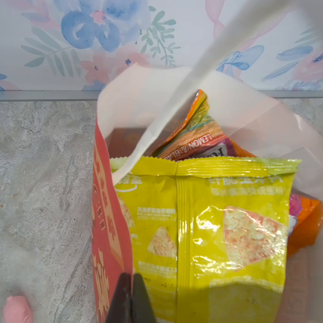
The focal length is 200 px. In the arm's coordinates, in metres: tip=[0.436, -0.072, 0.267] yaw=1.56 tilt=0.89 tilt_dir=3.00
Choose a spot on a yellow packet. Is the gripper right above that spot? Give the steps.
Yellow packet: at (207, 233)
Where the gripper would land: (106, 269)
Error right in the image ≈ 0.052 m
Error up in the image ≈ 0.025 m
Image right, in the arm's axes = (cos(yaw), sin(yaw)) = (cos(1.56), sin(1.56)) = (0.011, 1.000)
Image up, in the arm's axes = (-sin(yaw), cos(yaw)) = (-1.000, 0.011)
Move = error right * image right + error up * image up = 0.052 * (0.011, 1.000) + 0.025 * (-1.000, 0.011) = (-0.024, 0.052) m
Goal = tip + move = (0.436, -0.072) + (-0.024, 0.052) = (0.412, -0.020) m
Length of the move = sqrt((-0.024)^2 + 0.052^2) = 0.057 m
Lined up (within 0.02 m)? 0.057 >= 0.02, so no
